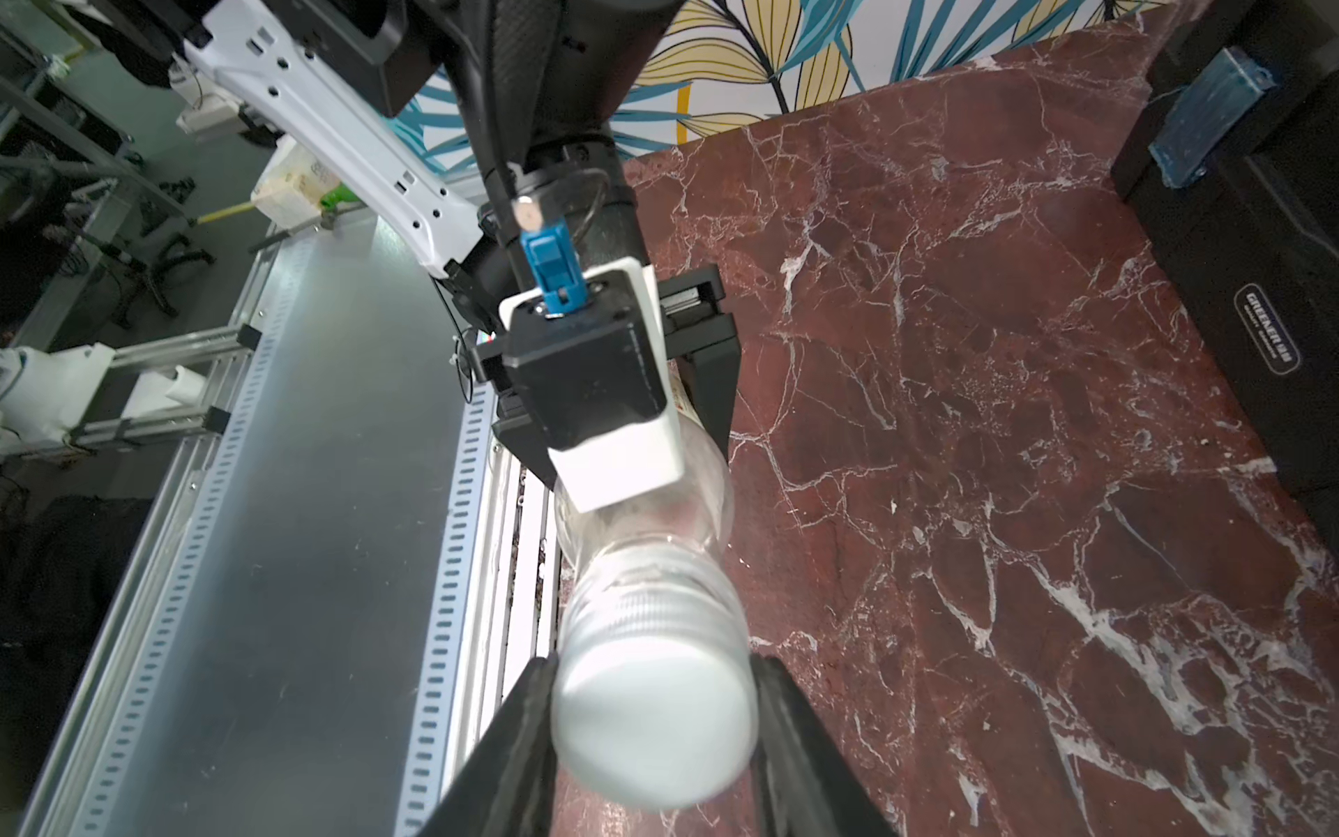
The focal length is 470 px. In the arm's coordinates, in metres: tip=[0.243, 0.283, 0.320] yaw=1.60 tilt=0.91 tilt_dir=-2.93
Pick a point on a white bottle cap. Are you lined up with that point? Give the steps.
White bottle cap: at (652, 731)
Going straight down, the gripper lands at: (660, 680)
Error right in the image ≈ 0.002 m
Error up in the image ≈ -0.007 m
Image right, in the arm's axes = (cos(yaw), sin(yaw)) = (cos(1.60), sin(1.60)) = (-0.029, 1.000)
Image up, in the arm's axes = (-sin(yaw), cos(yaw)) = (-1.000, -0.029)
Move = error right × image right + error up × image up = 0.002 × (-0.029, 1.000) + (-0.007) × (-1.000, -0.029) = (0.007, 0.002) m
Goal = tip + move = (0.243, 0.283) + (0.007, 0.002) = (0.250, 0.285) m
Distance to move = √(0.007² + 0.002²) = 0.007 m
Lined up (within 0.02 m)? 0.007 < 0.02, so yes
